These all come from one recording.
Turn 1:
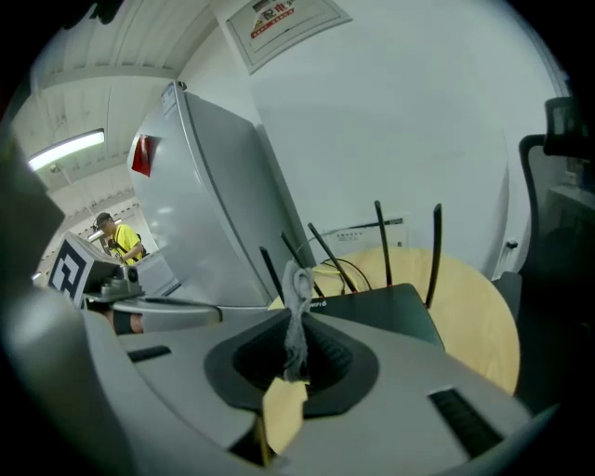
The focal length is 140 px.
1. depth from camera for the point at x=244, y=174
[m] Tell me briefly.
Roughly 0.526 m.
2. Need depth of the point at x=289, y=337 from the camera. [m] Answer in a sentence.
Its depth is about 0.097 m.
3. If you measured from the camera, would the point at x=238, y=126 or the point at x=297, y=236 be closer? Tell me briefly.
The point at x=238, y=126, by the look of it.
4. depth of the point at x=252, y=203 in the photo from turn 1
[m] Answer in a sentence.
The point at x=252, y=203 in the photo from turn 1 sits about 0.535 m away.
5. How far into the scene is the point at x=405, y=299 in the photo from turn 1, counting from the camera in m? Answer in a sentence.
It's 0.217 m away.
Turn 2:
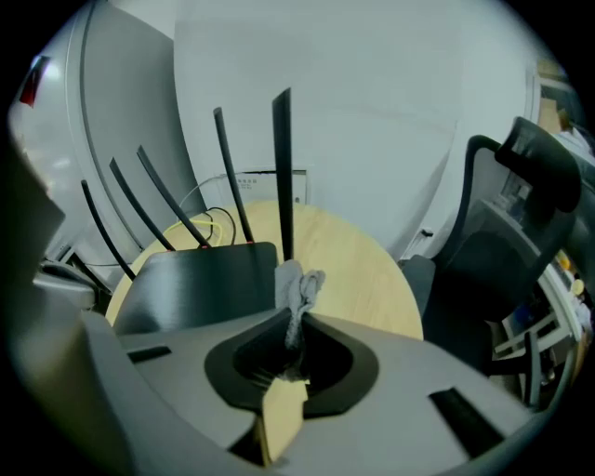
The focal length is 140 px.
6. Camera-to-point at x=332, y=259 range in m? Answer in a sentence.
It's about 0.245 m away.
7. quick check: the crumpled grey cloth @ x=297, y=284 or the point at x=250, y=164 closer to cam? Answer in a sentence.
The crumpled grey cloth @ x=297, y=284 is the nearer one.
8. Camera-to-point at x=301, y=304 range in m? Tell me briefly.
0.107 m.
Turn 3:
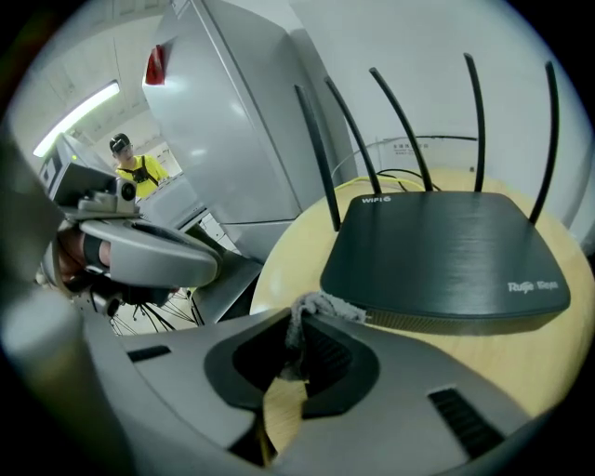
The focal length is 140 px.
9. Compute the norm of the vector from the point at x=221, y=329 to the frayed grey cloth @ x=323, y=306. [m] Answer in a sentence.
They're about 0.075 m apart.
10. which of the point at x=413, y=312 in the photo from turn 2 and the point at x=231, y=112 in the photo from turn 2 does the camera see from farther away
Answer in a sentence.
It would be the point at x=231, y=112 in the photo from turn 2.
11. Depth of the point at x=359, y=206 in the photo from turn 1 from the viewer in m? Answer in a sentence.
The point at x=359, y=206 in the photo from turn 1 sits about 0.498 m away.
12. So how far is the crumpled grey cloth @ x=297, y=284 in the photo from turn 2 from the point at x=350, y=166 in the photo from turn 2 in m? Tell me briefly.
Straight line: 0.411 m.
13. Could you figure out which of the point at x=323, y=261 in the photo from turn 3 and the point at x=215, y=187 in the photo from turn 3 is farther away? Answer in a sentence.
The point at x=215, y=187 in the photo from turn 3 is further.
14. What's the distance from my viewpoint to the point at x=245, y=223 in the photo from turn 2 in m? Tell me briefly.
About 0.206 m.
